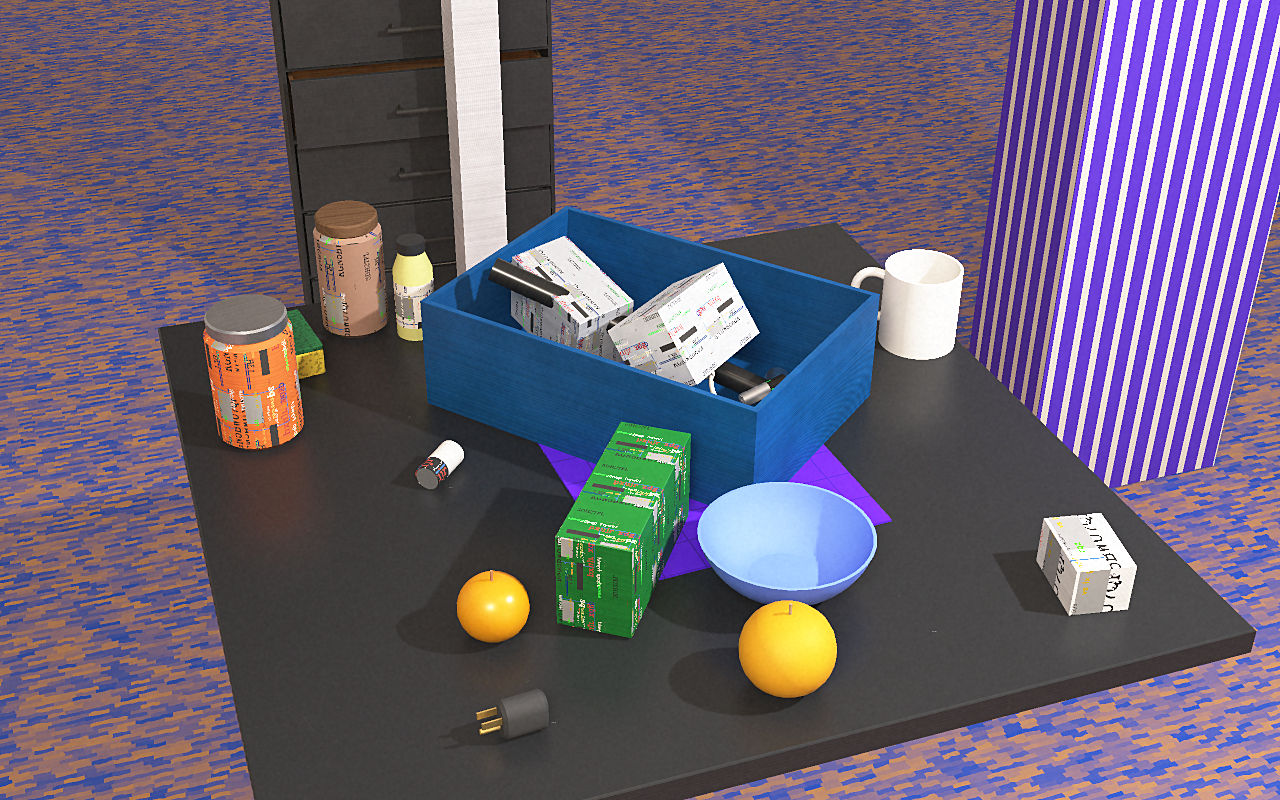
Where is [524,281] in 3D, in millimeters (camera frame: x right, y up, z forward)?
(-115, 118, 1618)

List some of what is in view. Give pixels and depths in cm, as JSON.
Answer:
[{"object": "jar", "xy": [253, 372], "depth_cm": 154.8}, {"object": "battery", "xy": [760, 391], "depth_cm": 158.7}]

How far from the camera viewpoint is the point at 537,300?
1.625 metres

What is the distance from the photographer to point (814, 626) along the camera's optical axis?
4.194 feet

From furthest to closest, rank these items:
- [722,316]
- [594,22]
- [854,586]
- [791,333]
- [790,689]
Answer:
[594,22], [791,333], [722,316], [854,586], [790,689]

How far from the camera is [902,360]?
175.8 centimetres

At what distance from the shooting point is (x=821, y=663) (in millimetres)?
1273

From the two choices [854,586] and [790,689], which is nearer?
[790,689]

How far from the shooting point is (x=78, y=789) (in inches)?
89.52

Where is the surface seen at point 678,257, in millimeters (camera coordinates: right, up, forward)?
(41, 153, 1738)

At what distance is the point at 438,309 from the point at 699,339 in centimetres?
26.9

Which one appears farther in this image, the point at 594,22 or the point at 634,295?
the point at 594,22

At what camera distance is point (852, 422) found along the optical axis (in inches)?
65.09

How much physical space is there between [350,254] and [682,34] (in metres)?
3.340

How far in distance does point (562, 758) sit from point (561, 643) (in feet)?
0.440

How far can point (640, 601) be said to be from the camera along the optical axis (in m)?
1.373

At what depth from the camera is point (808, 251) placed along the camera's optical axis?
77.78 inches

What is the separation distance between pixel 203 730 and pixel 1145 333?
1.650m
